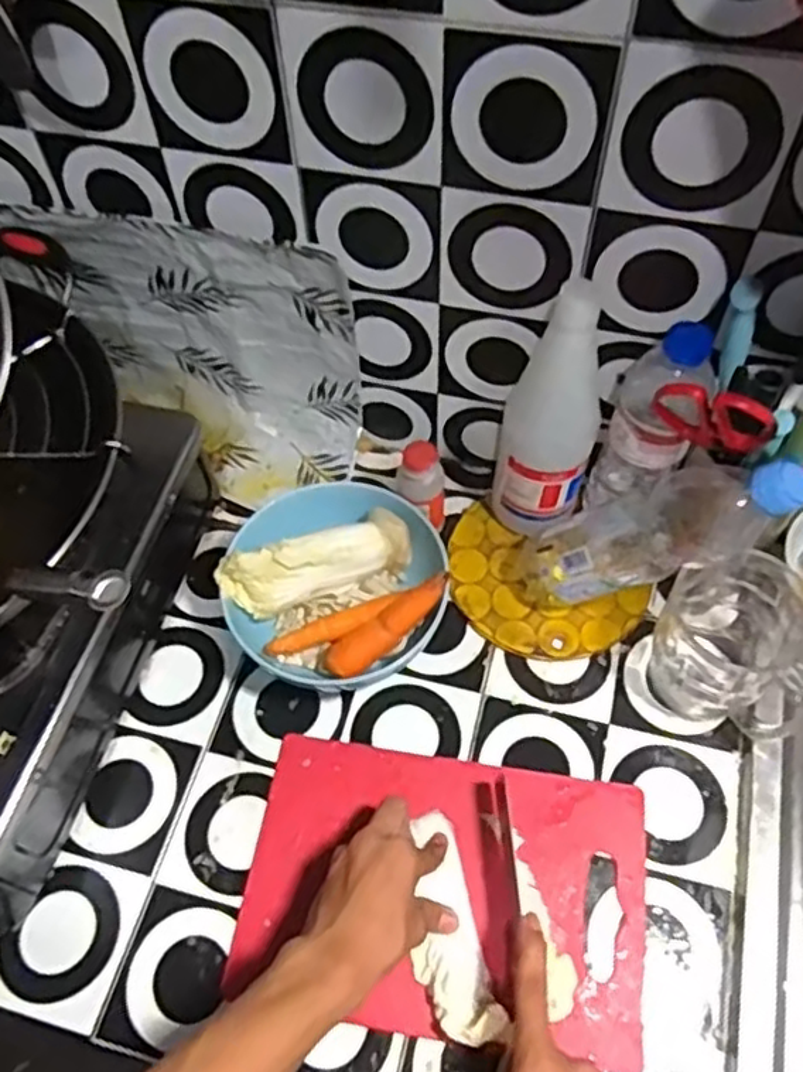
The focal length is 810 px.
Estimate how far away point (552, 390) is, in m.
0.584
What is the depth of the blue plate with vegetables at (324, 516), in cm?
64.3
